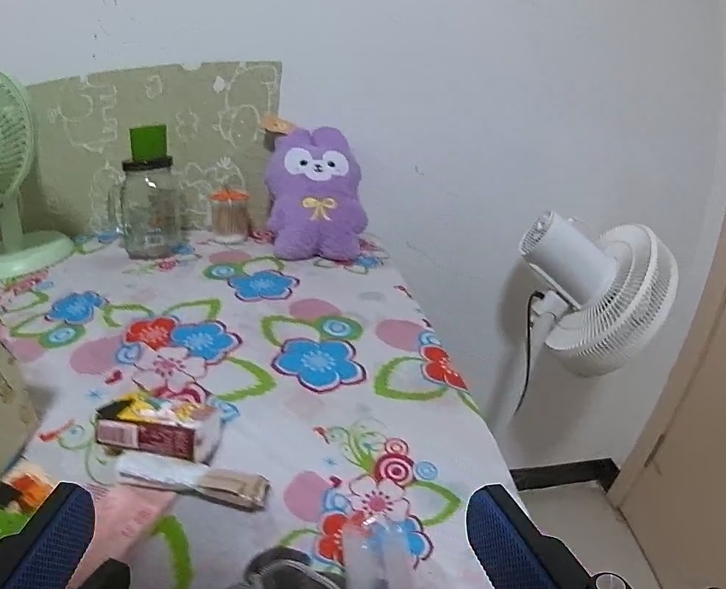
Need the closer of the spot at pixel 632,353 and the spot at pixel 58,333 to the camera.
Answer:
spot at pixel 58,333
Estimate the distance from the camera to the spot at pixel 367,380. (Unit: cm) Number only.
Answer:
37.7
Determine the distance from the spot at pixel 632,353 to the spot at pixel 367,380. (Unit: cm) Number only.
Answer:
47.1
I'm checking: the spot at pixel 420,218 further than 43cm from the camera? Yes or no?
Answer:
Yes.
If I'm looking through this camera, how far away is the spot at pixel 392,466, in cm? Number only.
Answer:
28.7
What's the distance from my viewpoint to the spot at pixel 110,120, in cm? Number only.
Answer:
62.1
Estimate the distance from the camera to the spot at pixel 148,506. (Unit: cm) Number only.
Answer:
21.6
